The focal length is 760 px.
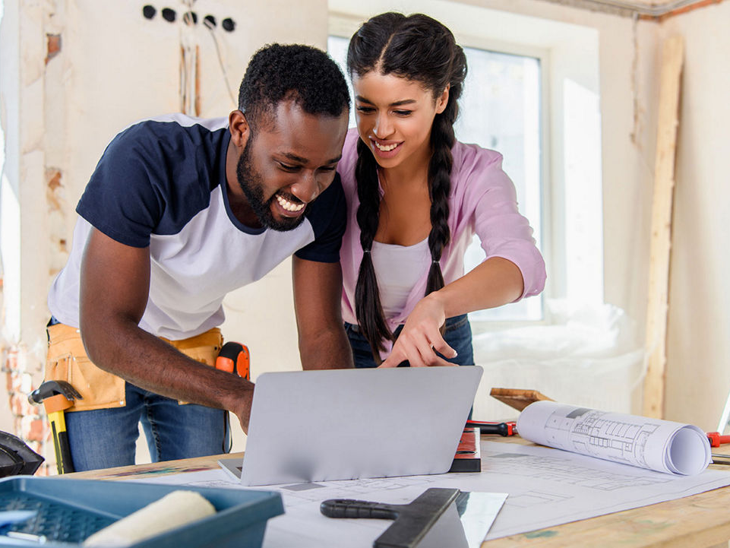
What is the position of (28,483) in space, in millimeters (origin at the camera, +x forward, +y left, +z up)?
(725, 318, -198)

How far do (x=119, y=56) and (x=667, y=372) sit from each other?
288 centimetres

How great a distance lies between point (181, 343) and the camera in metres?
1.65

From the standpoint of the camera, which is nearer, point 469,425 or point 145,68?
point 469,425

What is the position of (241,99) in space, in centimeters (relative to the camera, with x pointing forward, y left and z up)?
(143, 23, 33)

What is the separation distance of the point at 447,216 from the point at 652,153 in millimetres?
2569

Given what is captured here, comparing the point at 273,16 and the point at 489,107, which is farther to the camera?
the point at 489,107

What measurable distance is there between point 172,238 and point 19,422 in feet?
4.72

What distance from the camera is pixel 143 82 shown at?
2.66 m

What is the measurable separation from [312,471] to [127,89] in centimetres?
199

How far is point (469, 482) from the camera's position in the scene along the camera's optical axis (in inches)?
40.6

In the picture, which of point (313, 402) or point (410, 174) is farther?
point (410, 174)

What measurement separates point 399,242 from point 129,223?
0.61 m

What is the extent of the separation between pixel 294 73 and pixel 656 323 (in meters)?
2.89

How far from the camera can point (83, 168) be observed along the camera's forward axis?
8.42ft

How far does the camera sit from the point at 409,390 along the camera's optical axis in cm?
100

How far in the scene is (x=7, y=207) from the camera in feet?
8.25

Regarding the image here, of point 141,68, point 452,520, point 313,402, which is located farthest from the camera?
point 141,68

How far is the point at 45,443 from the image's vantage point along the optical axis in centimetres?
248

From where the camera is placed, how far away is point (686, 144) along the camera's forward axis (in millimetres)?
3729

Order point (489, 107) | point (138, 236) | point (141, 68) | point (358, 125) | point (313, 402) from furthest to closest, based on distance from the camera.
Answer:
point (489, 107) > point (141, 68) > point (358, 125) > point (138, 236) > point (313, 402)

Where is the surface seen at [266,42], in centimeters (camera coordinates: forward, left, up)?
(284, 37, 86)

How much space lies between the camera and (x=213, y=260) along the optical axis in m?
1.46
